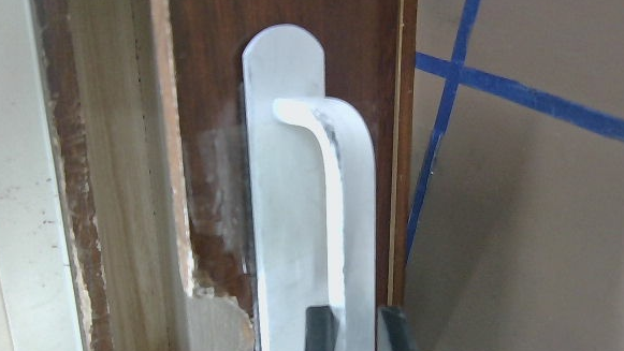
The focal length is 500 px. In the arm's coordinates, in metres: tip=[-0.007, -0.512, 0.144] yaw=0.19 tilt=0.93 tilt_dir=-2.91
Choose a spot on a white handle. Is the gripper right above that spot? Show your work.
White handle: at (339, 232)
Spot straight below the gripper: (592, 242)
Offset right in the picture ≈ 0.006 m (as if seen from straight overhead; perspective puts the point's pixel left of the landing spot)
Offset up in the picture ≈ 0.037 m
Picture right, in the arm's axes = (cos(yaw), sin(yaw)) = (cos(0.19), sin(0.19)) = (0.982, 0.189)
Picture up, in the arm's axes = (-sin(yaw), cos(yaw)) = (-0.189, 0.982)
Move = offset right × picture right + offset up × picture up = 0.006 × (0.982, 0.189) + 0.037 × (-0.189, 0.982) = (-0.001, 0.037) m
Goal = tip + move = (-0.007, -0.512) + (-0.001, 0.037) = (-0.008, -0.475) m
Distance to move = √((-0.001)² + 0.037²) = 0.037 m
Lined up (within 0.02 m)? 0.037 ≥ 0.02, so no
